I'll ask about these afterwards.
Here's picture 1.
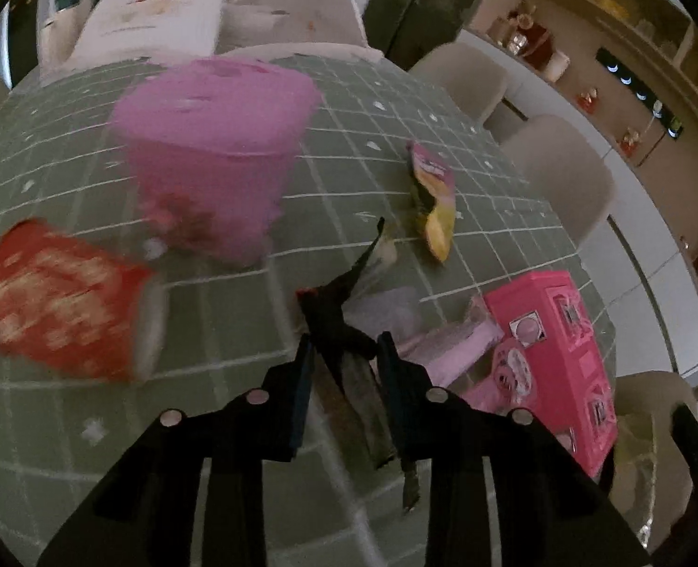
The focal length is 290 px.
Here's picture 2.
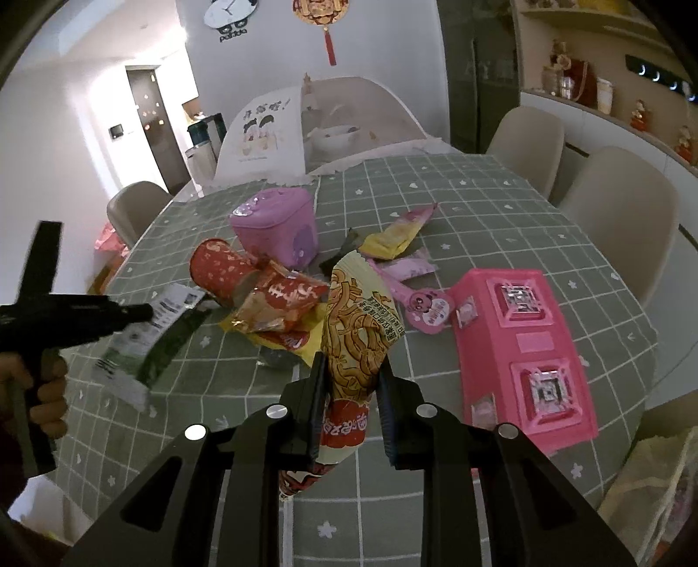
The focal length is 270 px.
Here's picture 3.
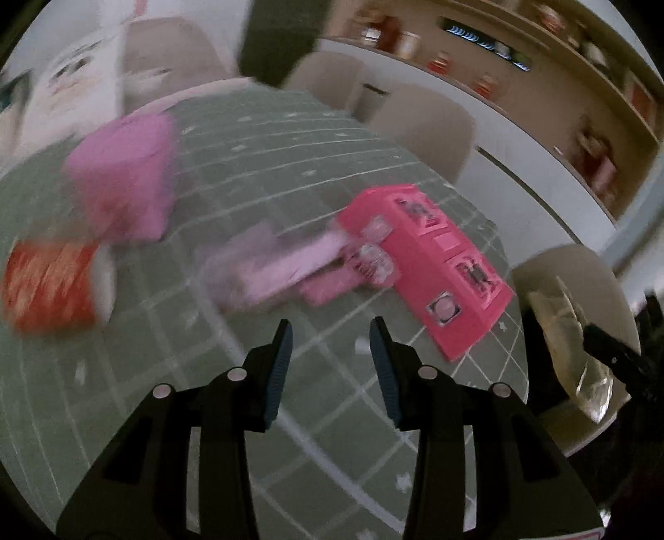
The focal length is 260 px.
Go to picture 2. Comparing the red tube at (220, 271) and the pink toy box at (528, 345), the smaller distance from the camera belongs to the pink toy box.
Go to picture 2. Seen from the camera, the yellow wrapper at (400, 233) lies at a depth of 310 millimeters.
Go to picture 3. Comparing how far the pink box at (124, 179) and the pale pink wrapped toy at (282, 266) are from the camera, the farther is the pale pink wrapped toy.
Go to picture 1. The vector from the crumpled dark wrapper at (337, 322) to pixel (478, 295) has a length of 131 millimeters.
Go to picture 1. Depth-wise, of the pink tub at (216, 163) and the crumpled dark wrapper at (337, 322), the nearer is the pink tub.
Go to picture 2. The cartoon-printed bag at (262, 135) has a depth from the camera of 573 millimeters.
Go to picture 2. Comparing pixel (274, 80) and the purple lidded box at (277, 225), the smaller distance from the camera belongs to the purple lidded box at (277, 225).
